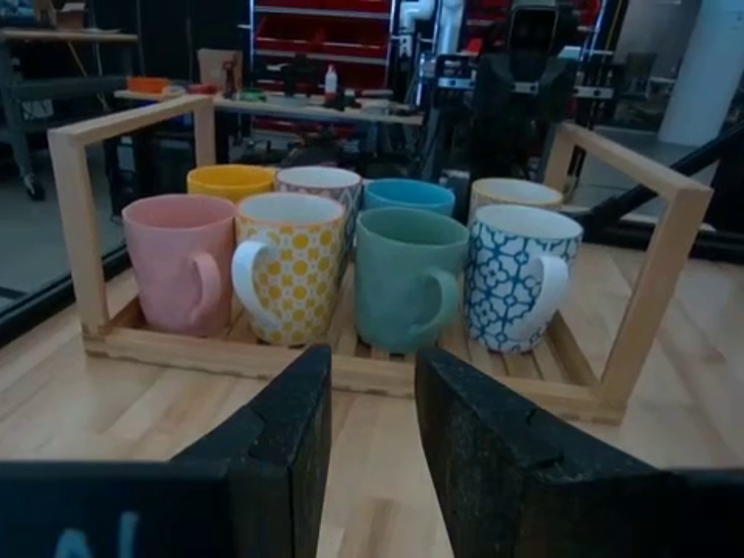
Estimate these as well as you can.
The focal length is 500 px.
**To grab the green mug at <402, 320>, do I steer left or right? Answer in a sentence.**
With the gripper as reference, the green mug at <402, 320> sits to the right.

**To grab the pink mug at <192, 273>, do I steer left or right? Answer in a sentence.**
With the gripper as reference, the pink mug at <192, 273> sits to the left.

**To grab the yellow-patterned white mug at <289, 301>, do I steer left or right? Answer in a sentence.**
With the gripper as reference, the yellow-patterned white mug at <289, 301> sits to the left.

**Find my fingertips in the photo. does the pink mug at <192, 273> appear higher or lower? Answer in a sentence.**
The pink mug at <192, 273> is higher in the photo.

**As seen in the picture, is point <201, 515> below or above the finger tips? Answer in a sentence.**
In the picture, point <201, 515> is below the finger tips.

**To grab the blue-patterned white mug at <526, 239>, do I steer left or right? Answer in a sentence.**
With the gripper as reference, the blue-patterned white mug at <526, 239> sits to the right.

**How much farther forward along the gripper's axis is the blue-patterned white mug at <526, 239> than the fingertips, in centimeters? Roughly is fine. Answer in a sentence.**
Counting only the direction the gripper points, the blue-patterned white mug at <526, 239> is ahead of the jaw tips by 26 cm.

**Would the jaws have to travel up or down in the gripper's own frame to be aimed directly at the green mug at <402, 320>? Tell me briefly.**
The gripper should go down.

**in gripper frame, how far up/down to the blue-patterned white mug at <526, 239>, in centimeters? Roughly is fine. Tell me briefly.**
Move the gripper 4 cm down.

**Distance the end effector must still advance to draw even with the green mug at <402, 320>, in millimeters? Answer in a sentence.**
Along the tool axis, the green mug at <402, 320> sits beyond the tool tip by 249 mm.

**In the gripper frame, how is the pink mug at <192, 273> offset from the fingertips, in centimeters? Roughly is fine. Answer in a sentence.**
Shift 12 cm to the left, 6 cm down and 25 cm forward.

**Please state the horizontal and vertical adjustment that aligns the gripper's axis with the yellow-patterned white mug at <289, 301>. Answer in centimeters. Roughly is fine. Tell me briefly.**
Move 5 cm to the left and 9 cm down.

